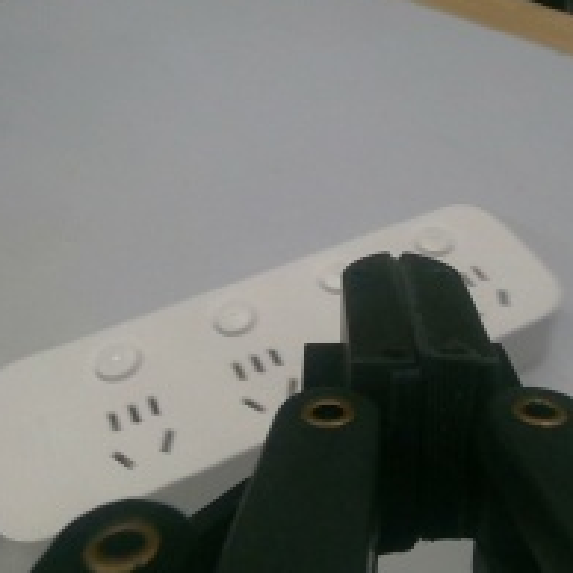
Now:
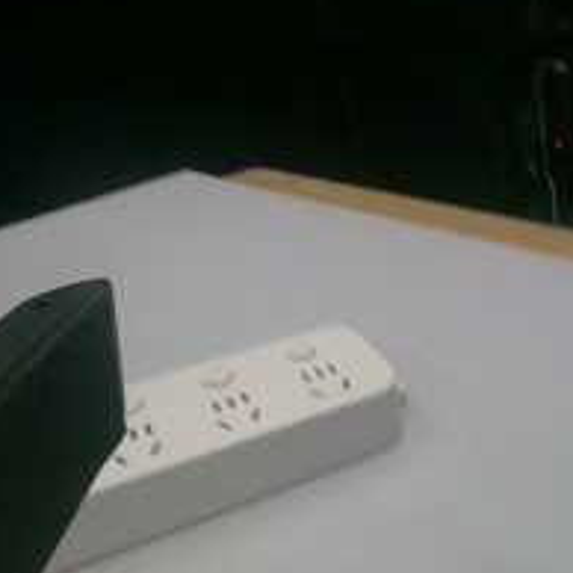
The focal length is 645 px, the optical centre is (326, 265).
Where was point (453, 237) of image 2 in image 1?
[544, 51]
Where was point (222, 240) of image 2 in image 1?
[257, 35]
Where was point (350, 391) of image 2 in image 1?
[511, 309]
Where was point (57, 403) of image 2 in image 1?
on the gripper
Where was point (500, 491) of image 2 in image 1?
out of view
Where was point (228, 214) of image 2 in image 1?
out of view
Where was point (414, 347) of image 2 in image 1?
[535, 217]
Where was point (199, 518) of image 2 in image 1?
hidden
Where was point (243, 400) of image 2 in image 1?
hidden
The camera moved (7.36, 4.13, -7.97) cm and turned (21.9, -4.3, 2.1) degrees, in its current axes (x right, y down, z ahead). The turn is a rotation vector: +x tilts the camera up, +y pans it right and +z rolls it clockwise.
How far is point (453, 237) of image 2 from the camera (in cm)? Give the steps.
Same point in image 1: (544, 51)
Lens distortion: small
Corrected for the turn = (544, 51) rotated by (-21.9, 4.3, -2.1) degrees = (583, 294)
Disparity in x = 583 − 453 = 130 px
Pixels from centre = 583 − 326 = 257 px
Depth = (focal length × move right − pixels from centre × move ahead) / disparity = (645 × 7.36 − 257 × (-7.97)) / 130 = (4747.2 − (-2048.29)) / 130 = 6795.49 / 130 = 52.3 cm
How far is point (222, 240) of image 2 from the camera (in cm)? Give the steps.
Same point in image 1: (257, 35)
Lens distortion: small
Corrected for the turn = (257, 35) rotated by (-21.9, 4.3, -2.1) degrees = (305, 293)
Disparity in x = 305 − 222 = 83 px
Pixels from centre = 305 − 326 = -21 px
Depth = (focal length × move right − pixels from centre × move ahead) / disparity = (645 × 7.36 − (-21) × (-7.97)) / 83 = (4747.2 − 167.37) / 83 = 4579.83 / 83 = 55.2 cm
